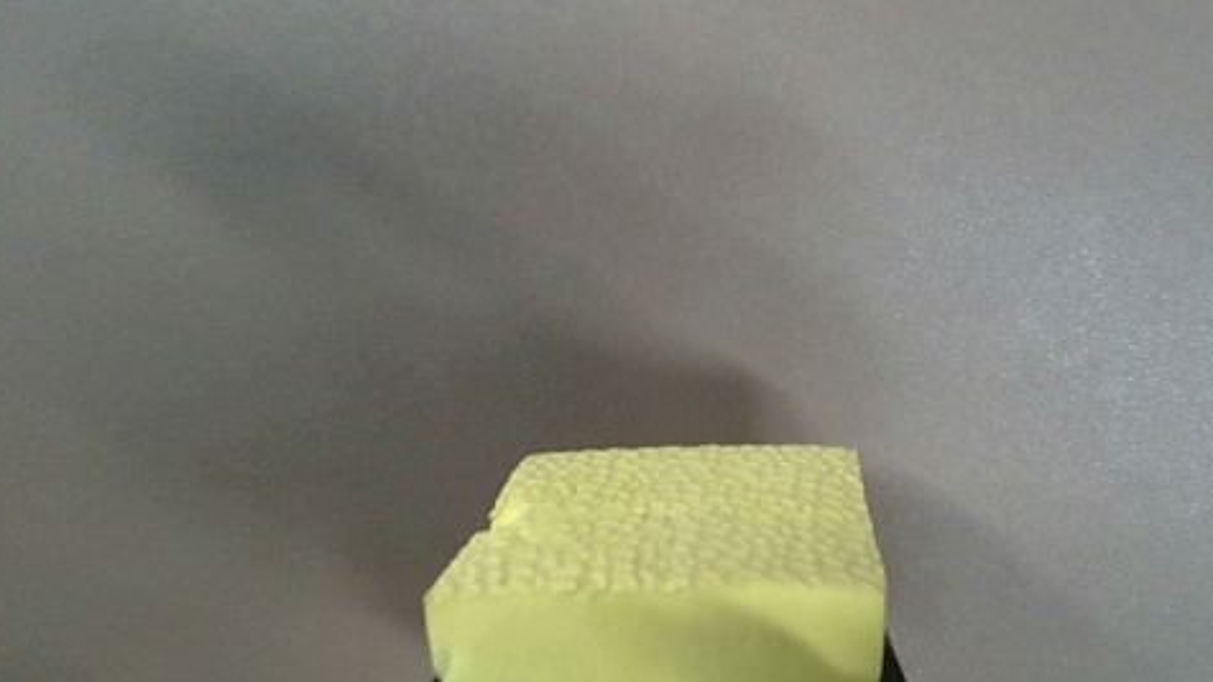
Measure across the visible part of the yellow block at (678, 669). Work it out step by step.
Real size: about 5.3 cm
Endpoints: (435, 669), (879, 669)
Apparent size = 879 - 435 = 444 px
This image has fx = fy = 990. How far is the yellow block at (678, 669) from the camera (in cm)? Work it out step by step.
Distance from the camera = focal length * real size / apparent size = 990 * 5.3 / 444 = 11.8 cm
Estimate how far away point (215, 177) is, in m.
0.210
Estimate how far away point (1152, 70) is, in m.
0.200
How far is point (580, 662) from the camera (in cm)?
11.6
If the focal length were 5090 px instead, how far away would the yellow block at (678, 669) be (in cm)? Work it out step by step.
Distance from the camera = focal length * real size / apparent size = 5090 * 5.3 / 444 = 60.8 cm
